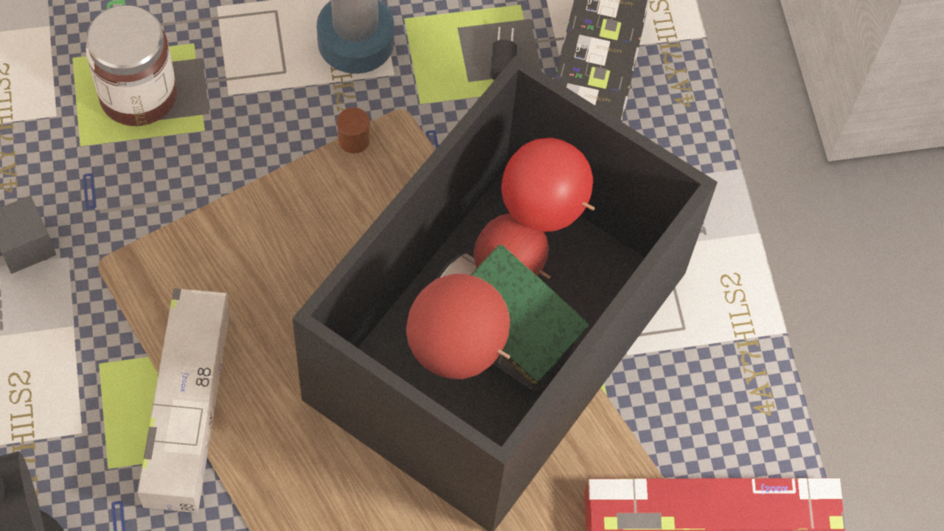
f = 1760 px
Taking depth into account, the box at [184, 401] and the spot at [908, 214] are 1.38 m apart.
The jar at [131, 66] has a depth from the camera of 1.53 m.
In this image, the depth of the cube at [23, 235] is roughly 1.52 m.
